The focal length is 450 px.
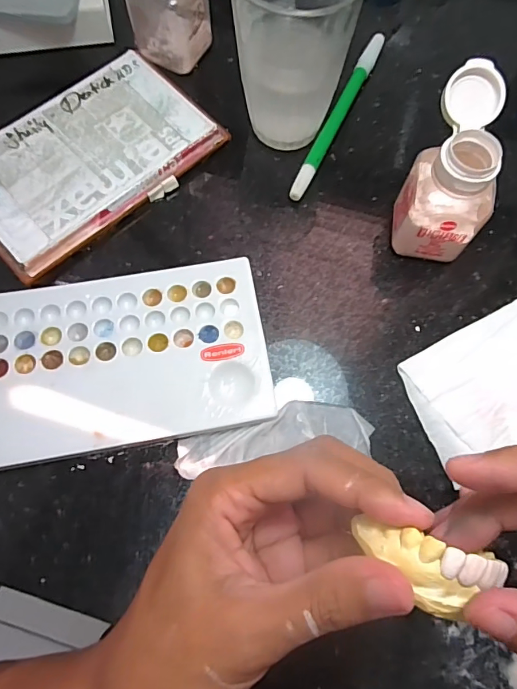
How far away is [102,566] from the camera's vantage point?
0.212 metres

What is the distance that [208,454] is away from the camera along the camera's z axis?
227 millimetres

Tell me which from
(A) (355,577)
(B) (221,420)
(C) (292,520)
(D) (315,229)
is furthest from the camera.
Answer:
(D) (315,229)

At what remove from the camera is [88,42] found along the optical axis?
31.9cm

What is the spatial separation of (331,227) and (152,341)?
0.423 feet

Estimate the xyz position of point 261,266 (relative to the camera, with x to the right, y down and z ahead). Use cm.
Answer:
(0.2, -4.6, 26.7)

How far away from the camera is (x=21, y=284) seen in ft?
0.851

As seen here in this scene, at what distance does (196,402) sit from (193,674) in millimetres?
118

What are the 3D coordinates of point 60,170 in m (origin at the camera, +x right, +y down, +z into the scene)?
(-0.117, -0.102, 0.271)

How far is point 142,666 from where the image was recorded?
0.151m

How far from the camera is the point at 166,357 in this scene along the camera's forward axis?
0.782 feet

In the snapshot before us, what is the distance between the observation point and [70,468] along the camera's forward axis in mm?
227

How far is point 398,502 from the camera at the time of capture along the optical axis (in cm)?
14.5

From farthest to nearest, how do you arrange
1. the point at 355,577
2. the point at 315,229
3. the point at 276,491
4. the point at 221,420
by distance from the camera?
the point at 315,229 → the point at 221,420 → the point at 276,491 → the point at 355,577

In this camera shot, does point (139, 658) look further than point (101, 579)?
No

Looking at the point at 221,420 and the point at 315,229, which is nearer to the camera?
the point at 221,420

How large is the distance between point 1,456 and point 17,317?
0.241 feet

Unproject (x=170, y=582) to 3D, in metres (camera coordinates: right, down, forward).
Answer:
(-0.032, 0.087, 0.160)

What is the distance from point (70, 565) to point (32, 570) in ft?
0.058

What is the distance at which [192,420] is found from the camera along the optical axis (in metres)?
0.229

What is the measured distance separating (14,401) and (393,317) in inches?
8.23

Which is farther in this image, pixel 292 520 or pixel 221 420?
pixel 221 420

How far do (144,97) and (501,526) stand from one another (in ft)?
0.986
